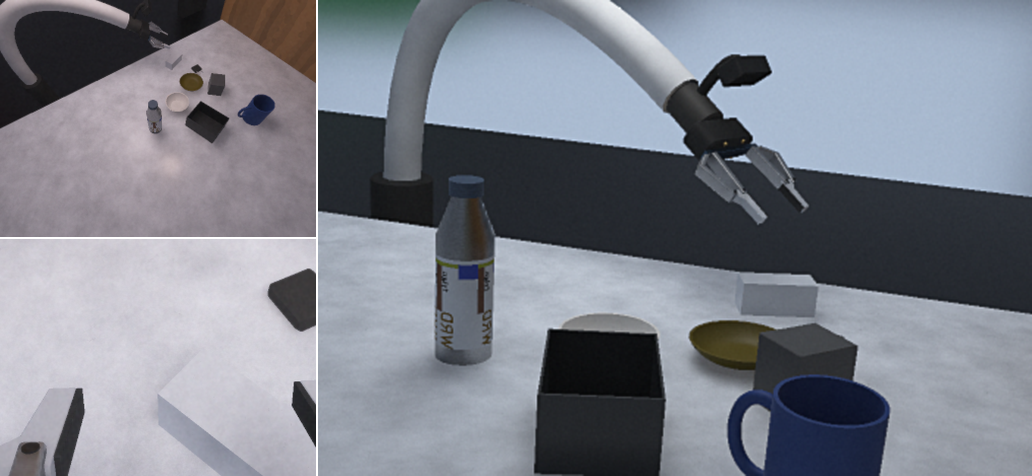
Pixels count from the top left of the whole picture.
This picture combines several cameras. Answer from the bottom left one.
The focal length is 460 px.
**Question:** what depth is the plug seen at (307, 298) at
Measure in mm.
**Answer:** 286 mm

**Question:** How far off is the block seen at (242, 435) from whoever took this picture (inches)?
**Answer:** 8.3 in

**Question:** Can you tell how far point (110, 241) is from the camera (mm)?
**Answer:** 336 mm

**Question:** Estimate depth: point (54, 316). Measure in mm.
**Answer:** 298 mm

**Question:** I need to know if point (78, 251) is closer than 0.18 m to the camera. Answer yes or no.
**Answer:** no

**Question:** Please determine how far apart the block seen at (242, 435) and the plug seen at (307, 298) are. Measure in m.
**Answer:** 0.118 m

